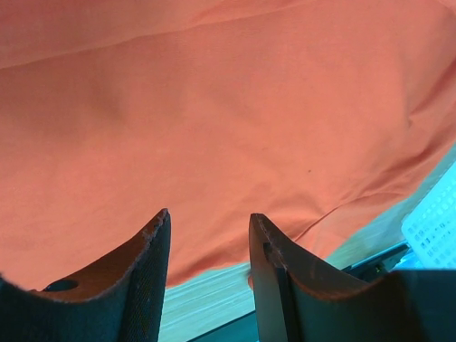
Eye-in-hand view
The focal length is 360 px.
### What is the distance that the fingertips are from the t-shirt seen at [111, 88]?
Distance is 2.8 in.

